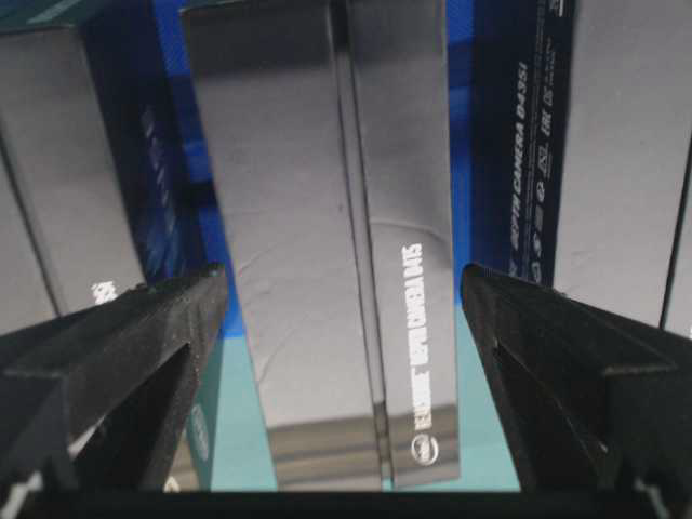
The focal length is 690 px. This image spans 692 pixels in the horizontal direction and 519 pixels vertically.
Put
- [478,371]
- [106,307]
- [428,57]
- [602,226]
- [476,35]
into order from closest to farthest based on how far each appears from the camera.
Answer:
[106,307]
[428,57]
[602,226]
[476,35]
[478,371]

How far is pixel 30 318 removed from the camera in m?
0.17

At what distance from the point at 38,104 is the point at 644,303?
157 mm

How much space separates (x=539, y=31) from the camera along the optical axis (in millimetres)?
171

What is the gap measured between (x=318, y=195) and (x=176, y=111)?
3.99 inches

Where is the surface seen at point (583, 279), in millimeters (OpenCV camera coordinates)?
(65, 6, 179)

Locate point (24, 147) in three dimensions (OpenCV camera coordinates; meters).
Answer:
(-0.068, -0.024, 0.151)

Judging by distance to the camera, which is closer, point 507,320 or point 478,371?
point 507,320

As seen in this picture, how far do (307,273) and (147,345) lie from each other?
0.194ft

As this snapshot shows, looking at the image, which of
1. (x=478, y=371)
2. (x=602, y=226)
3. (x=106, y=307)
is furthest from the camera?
(x=478, y=371)

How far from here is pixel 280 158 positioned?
0.16 metres

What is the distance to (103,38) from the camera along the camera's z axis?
0.16m

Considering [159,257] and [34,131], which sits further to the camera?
[159,257]

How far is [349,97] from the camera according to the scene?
0.15 metres

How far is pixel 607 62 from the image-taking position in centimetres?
15.2

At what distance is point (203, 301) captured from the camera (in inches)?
5.85

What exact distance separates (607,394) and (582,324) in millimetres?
25

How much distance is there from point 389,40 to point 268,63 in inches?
1.02

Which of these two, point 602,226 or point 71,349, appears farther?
point 602,226

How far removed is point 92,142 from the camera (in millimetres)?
152

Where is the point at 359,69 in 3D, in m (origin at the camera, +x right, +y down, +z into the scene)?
(0.005, -0.040, 0.148)

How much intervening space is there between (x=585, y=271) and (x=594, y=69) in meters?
0.05

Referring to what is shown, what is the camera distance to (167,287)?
5.60 inches
